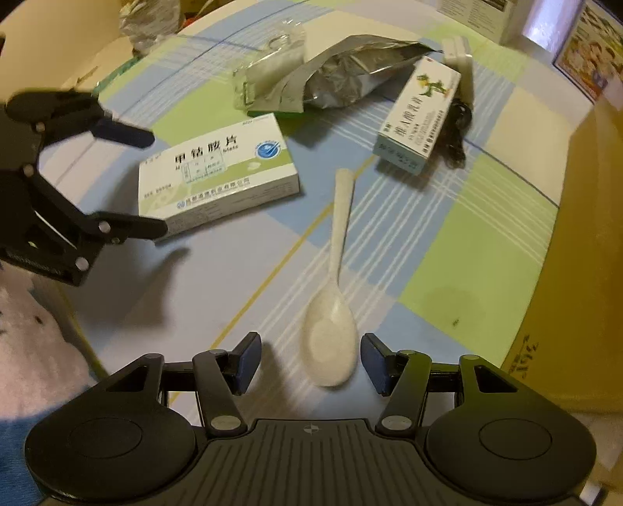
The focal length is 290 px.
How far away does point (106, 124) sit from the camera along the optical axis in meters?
0.160

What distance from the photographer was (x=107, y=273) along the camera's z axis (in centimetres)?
20.1

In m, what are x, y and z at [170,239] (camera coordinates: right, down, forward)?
(-0.107, -0.023, 0.205)

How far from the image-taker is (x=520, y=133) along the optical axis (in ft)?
0.743

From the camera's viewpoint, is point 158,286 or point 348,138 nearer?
point 158,286

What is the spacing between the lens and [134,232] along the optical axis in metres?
0.157

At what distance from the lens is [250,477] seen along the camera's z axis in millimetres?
40

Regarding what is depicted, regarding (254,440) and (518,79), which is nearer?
(254,440)

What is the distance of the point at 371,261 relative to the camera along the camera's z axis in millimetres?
191

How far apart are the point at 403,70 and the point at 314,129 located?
5.66 inches

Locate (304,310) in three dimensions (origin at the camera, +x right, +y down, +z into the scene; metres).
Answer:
(-0.004, 0.026, 0.183)

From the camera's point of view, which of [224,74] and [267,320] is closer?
[267,320]

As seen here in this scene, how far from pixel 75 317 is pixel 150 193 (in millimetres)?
128

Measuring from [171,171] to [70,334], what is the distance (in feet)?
0.546

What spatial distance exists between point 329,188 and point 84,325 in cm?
23.1

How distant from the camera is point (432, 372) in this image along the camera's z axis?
8.3 cm

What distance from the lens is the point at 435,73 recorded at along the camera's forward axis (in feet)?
0.635

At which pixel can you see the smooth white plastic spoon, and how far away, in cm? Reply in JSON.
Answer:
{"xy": [336, 311], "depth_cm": 18.0}

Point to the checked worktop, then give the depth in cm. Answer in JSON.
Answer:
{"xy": [467, 249], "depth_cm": 19.1}
